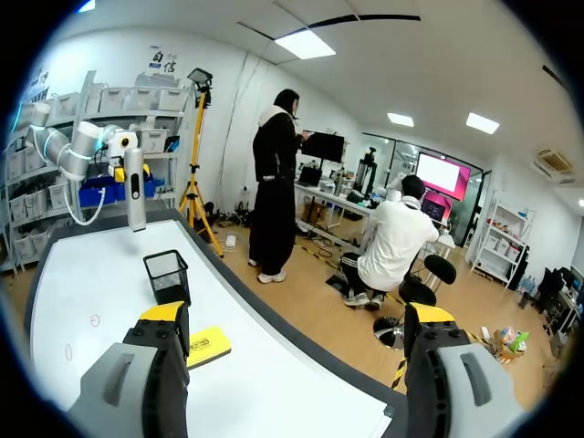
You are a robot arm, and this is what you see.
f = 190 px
**Is the spot at pixel (457, 249) farther from the camera than the spot at pixel (359, 325), or is it the other way around?**
the spot at pixel (457, 249)

**which of the spot at pixel (212, 229) and the spot at pixel (383, 360) does the camera see from farther away**
the spot at pixel (212, 229)

**For the spot at pixel (356, 66) and the spot at pixel (202, 366), which is farther from the camera?**
the spot at pixel (356, 66)

**What depth would a depth sensor at the camera report for the spot at pixel (192, 177)?**
1.66 meters

